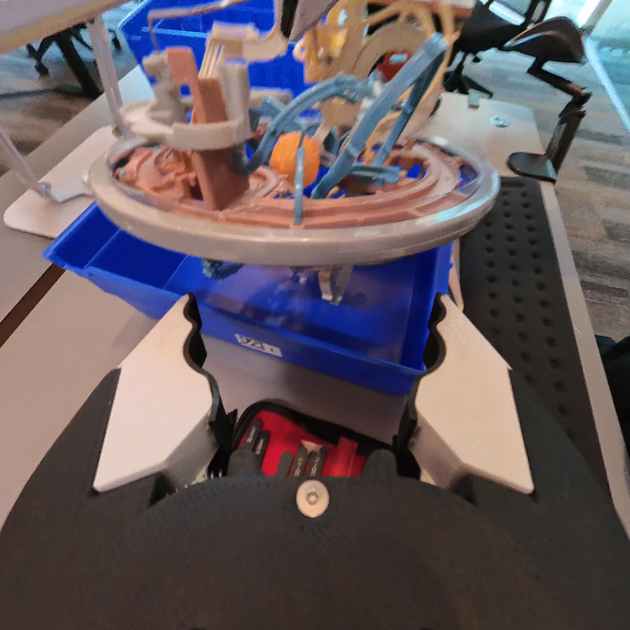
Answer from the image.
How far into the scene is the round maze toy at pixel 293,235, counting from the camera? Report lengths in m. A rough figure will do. 0.09 metres
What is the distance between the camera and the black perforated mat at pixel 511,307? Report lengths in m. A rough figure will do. 0.27 metres
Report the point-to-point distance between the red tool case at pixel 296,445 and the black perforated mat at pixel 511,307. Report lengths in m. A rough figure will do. 0.25 metres
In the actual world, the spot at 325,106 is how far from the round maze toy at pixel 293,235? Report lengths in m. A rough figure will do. 0.08 metres
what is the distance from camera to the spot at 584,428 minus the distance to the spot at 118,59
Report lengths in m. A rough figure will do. -1.88 metres
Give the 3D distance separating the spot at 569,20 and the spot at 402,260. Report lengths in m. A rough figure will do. 0.52 metres
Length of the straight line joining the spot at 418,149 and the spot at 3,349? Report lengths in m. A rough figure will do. 0.39 metres
